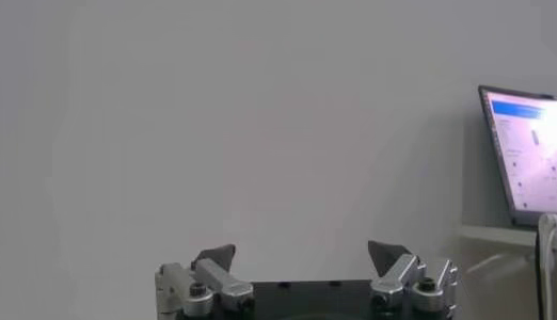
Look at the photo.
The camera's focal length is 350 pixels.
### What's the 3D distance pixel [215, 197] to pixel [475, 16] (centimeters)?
~64.0 cm

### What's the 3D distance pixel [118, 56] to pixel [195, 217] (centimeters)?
~27.4 cm

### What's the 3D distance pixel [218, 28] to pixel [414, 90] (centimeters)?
~37.4 cm

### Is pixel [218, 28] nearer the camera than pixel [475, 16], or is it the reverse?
Pixel [218, 28]

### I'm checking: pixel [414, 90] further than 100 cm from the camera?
Nope

